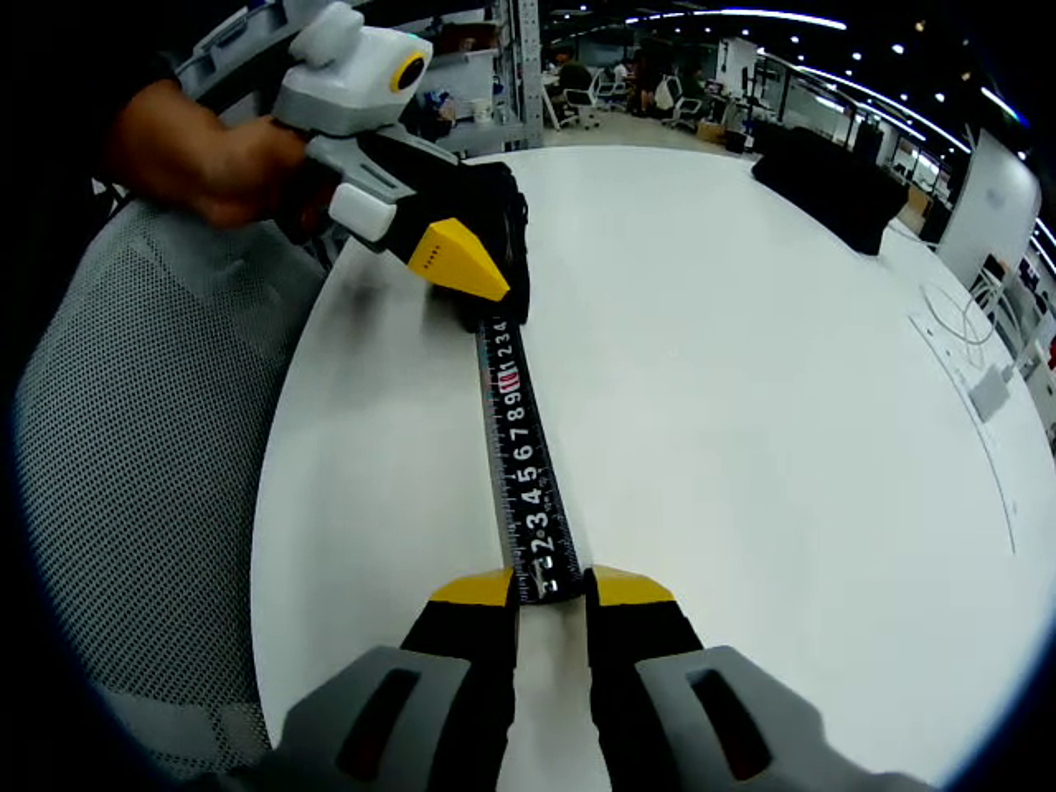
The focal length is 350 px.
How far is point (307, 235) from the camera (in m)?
0.158
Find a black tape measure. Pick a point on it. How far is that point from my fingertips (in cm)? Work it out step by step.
Where the fingertips would meet: at (552, 565), depth ≈ 12.5 cm
Black tape measure: at (537, 535), depth ≈ 12.1 cm
Forward = object depth − fingertip depth = 12.1 − 12.5 = -0.4 cm
Right of the fingertips ≈ -0.6 cm
Down from the fingertips ≈ -1.5 cm
Straight-line distance = √(forward² + right² + down²) = √((-0.4)² + (-0.6)² + (-1.5)²) = 1.7 cm
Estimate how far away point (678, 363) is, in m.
0.180
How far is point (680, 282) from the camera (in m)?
0.222
